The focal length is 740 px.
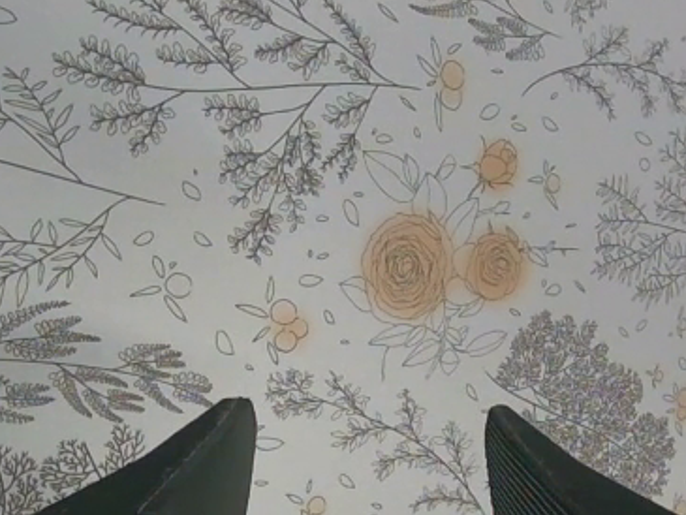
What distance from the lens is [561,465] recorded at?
0.338 ft

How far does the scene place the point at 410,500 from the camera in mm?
278

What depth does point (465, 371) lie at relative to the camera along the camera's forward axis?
0.939ft

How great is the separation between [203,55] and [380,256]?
89 millimetres

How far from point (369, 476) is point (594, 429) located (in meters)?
0.118

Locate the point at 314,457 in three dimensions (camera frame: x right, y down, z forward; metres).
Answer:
(-0.010, 0.071, 0.257)

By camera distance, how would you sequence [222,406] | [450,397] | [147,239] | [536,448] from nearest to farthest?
[536,448] → [222,406] → [147,239] → [450,397]

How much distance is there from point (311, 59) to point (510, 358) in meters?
0.140

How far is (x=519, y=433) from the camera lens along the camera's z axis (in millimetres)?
120

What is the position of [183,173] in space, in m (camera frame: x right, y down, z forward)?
(-0.048, -0.025, 0.230)

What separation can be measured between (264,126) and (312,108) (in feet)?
0.061

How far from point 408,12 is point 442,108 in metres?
0.035

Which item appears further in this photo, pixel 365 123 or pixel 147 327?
pixel 365 123

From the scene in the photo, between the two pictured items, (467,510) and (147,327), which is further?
(467,510)

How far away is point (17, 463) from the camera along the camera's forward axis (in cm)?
21.1

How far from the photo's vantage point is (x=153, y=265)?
0.745 ft

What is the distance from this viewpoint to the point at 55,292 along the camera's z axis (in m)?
0.214

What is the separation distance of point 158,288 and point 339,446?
8.7 centimetres

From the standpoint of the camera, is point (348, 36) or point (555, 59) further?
point (555, 59)

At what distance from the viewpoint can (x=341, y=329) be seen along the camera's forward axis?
259 millimetres

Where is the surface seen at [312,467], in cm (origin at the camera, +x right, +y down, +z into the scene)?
(-1.1, 7.4, 25.7)

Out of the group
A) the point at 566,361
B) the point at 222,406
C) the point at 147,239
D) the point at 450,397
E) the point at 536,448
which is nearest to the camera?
the point at 536,448

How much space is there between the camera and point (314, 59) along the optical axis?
0.248 metres
